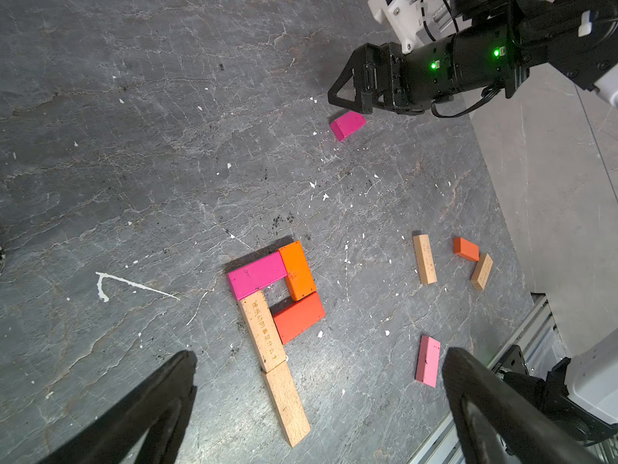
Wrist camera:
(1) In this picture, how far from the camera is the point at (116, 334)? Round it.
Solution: Its depth is about 23 centimeters.
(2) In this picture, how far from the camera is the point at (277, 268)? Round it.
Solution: Its depth is about 30 centimeters.
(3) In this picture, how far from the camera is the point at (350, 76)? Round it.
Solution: Its depth is about 31 centimeters.
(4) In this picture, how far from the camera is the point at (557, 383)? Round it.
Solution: Its depth is about 38 centimeters.
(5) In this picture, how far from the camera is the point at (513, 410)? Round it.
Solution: Its depth is about 6 centimeters.
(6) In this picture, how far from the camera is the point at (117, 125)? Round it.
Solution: Its depth is about 26 centimeters.
